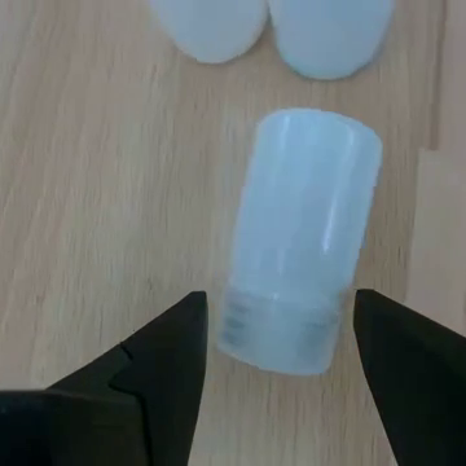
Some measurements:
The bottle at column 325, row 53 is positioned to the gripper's right.
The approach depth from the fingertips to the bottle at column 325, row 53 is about 2.9 cm.
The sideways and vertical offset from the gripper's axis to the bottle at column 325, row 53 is 1.3 cm to the right and 6.4 cm up.
